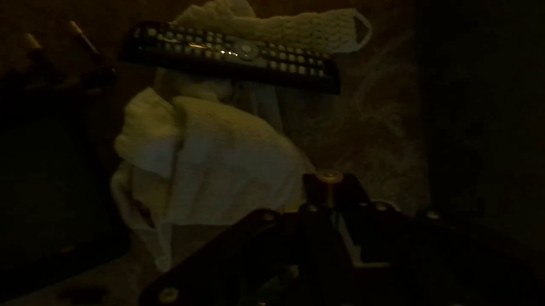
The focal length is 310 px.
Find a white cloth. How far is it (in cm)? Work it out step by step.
Position in the image: (210, 167)
Endpoints: (115, 200), (266, 123)
Size in pixels = sqrt((266 - 115)^2 + (200 - 123)^2) = 169 px
Physical size: about 16.9 cm
Distance from the camera = focal length * physical size / size in pixels = 310 * 16.9 / 169 = 31.0 cm
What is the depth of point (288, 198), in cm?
34.8
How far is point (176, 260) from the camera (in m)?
0.36
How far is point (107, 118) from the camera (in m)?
0.33
